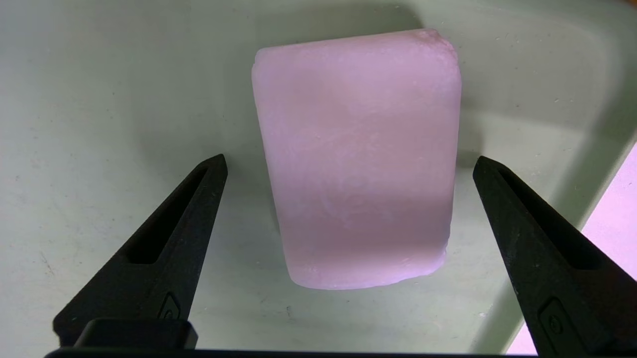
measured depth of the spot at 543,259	0.077 m
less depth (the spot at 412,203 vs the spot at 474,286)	The spot at 412,203
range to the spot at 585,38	0.109 m
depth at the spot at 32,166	0.125 m
